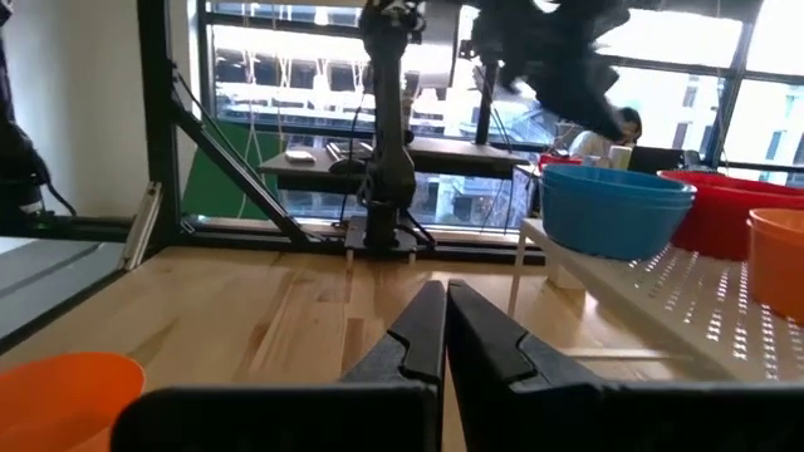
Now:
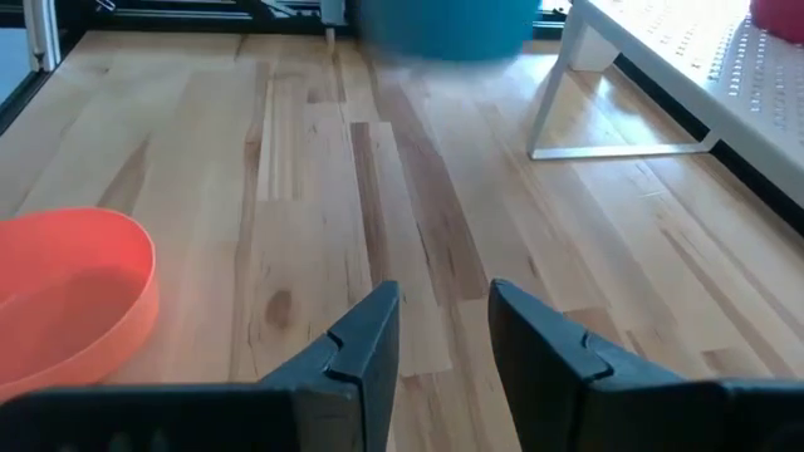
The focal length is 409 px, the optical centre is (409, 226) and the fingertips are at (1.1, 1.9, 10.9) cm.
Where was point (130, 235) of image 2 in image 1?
[127, 375]
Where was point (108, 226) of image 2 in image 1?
[113, 367]
